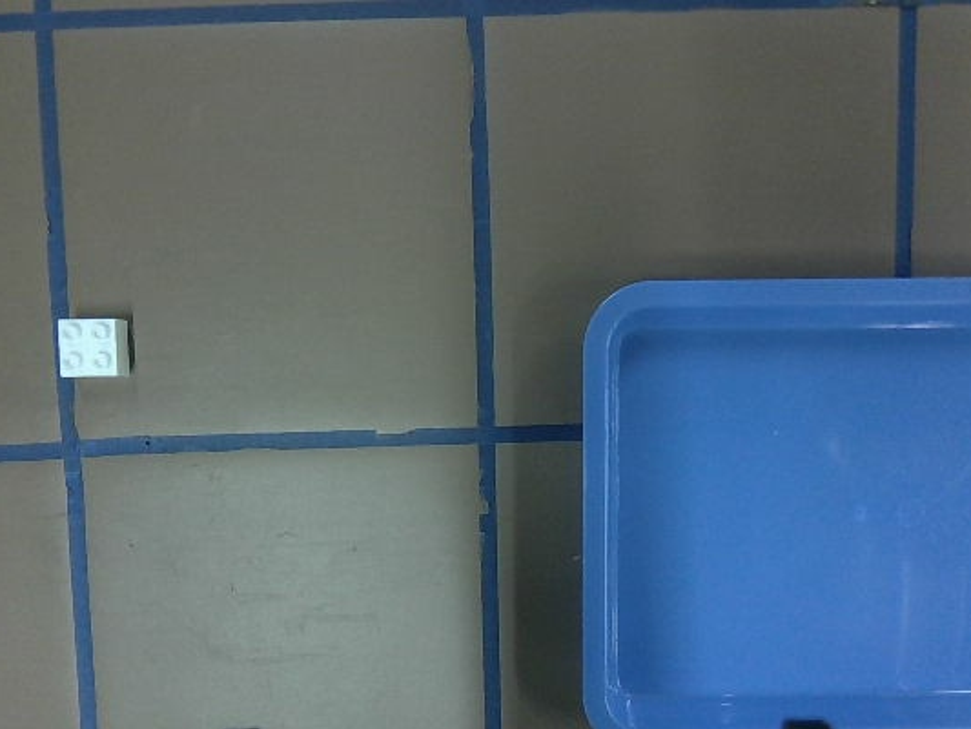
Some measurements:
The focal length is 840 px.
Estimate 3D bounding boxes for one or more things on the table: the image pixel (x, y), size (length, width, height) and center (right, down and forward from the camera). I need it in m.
- white toy brick: [86, 347], [0.034, 0.031, 0.017], [-0.220, -0.009, 0.472] m

